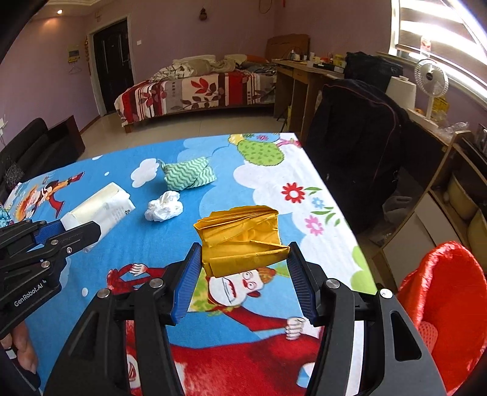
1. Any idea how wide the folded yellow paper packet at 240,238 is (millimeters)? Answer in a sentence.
The width across the folded yellow paper packet at 240,238 works out to 48 millimetres.
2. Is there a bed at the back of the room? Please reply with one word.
Yes
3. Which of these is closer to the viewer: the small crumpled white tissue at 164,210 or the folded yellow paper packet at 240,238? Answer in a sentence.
Measured from the camera, the closer of the small crumpled white tissue at 164,210 and the folded yellow paper packet at 240,238 is the folded yellow paper packet.
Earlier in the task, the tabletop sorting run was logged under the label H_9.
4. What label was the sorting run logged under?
H_9
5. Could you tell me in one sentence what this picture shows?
Black robot grippers reach over a table with a colourful cartoon-print cover and several crumpled or folded pieces on it, in a room with a bed, a fan and a dark backpack.
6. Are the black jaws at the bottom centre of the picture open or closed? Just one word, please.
Open
